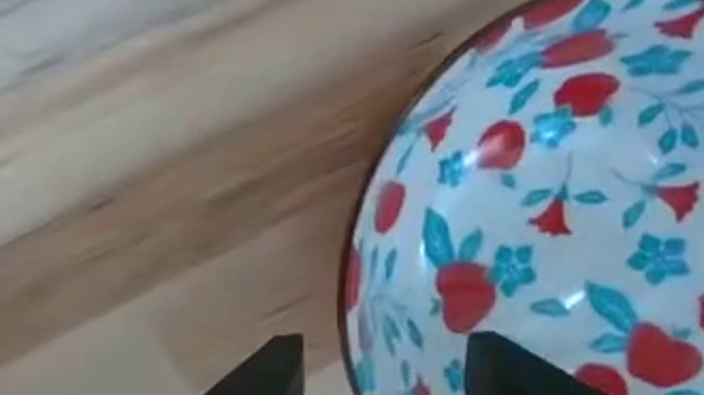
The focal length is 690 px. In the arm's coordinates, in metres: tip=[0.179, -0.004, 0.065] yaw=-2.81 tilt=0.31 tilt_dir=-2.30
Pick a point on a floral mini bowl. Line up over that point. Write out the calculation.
Floral mini bowl: at (592, 208)
Spot straight below the gripper: (346, 322)
Error right in the picture ≈ 0.082 m
Error up in the picture ≈ 0.013 m
Picture right, in the arm's axes = (cos(yaw), sin(yaw)) = (cos(-2.81), sin(-2.81)) = (-0.946, -0.326)
Picture up, in the arm's axes = (-sin(yaw), cos(yaw)) = (0.326, -0.946)
Move = error right × picture right + error up × picture up = 0.082 × (-0.946, -0.326) + 0.013 × (0.326, -0.946) = (-0.073, -0.039) m
New position = tip + move = (0.179, -0.004) + (-0.073, -0.039) = (0.106, -0.043) m
Distance to move = √((-0.073)² + (-0.039)²) = 0.083 m
Already lined up (within 0.02 m)? 0.083 ≥ 0.02, so no
